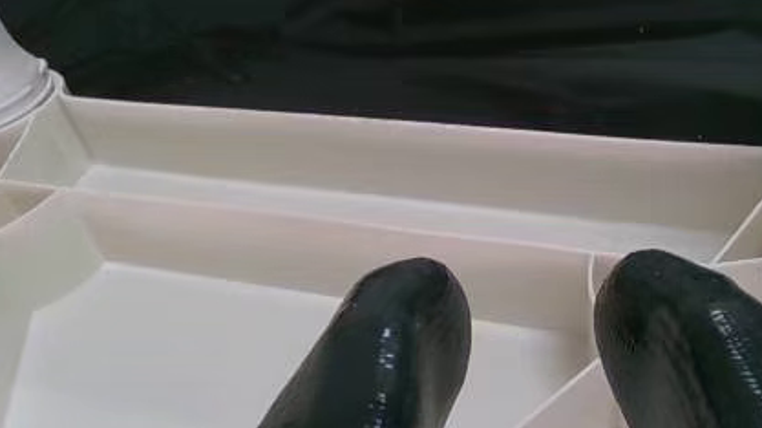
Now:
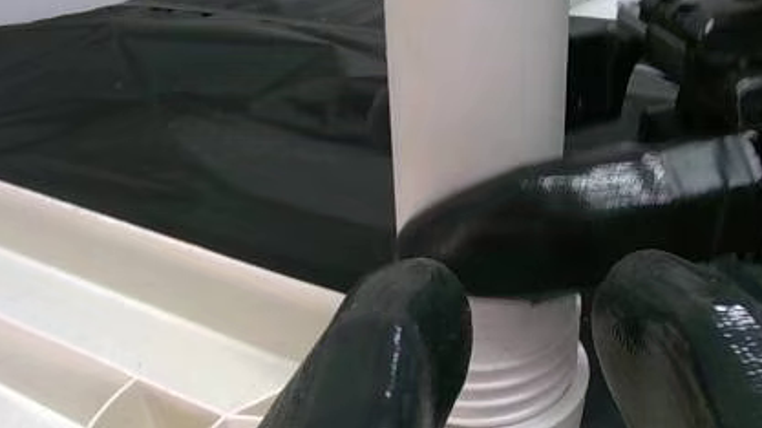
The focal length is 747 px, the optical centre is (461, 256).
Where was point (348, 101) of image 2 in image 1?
[413, 4]
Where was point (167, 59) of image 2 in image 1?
out of view
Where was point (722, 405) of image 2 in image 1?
on the gripper
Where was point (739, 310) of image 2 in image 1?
on the gripper
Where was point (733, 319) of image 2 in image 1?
on the gripper
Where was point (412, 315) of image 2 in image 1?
on the gripper
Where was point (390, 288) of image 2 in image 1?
on the gripper
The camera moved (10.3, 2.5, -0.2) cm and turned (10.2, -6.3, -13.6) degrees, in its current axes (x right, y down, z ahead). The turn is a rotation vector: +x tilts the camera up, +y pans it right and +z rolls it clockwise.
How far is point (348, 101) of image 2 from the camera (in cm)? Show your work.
In image 1: (413, 4)
Lens distortion: small
With the camera's turn undone = (413, 4) rotated by (-10.2, 6.3, 13.6) degrees = (538, 149)
Disparity in x = 538 − 348 = 190 px
Pixels from centre = 538 − 461 = 77 px
Depth = (focal length × move right − pixels from centre × move ahead) / disparity = (747 × 10.3 − 77 × (-0.2)) / 190 = (7694.1 − (-15.4)) / 190 = 7709.5 / 190 = 40.6 cm
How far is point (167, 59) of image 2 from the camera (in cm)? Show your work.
In image 1: out of view, so can't triangulate
Depth by eye ≈ 43.9 cm
